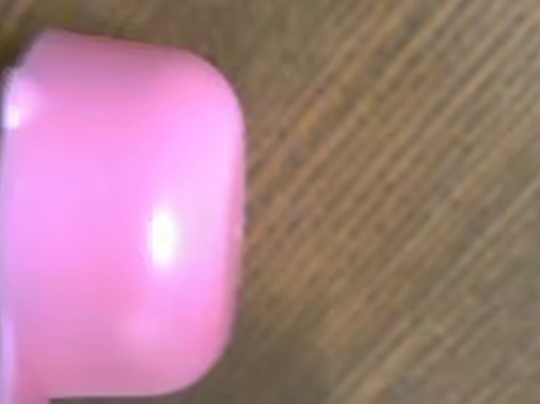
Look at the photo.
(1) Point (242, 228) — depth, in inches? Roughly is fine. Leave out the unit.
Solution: 5
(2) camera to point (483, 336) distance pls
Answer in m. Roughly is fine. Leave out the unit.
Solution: 0.14
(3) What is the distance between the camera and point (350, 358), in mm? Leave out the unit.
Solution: 142
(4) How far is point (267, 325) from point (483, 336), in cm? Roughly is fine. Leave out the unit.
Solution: 3
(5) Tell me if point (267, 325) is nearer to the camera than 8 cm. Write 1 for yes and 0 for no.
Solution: 0
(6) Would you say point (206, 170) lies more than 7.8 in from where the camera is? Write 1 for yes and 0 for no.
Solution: 0
